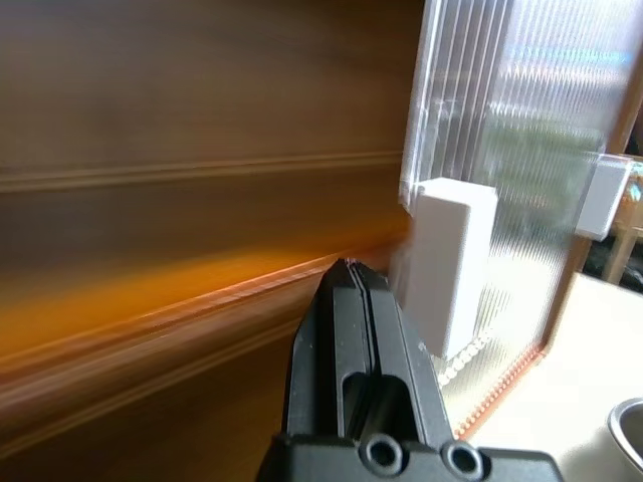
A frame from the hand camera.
Ranking the surface at 448,234 and the surface at 391,390 by distance from the camera, which comes out farther?
The surface at 448,234
Ranking the surface at 373,377 and the surface at 142,362 by distance from the camera, which comes out farther?
The surface at 142,362
I need to know if the surface at 47,336 is closer than 6.3 cm to the camera.
No
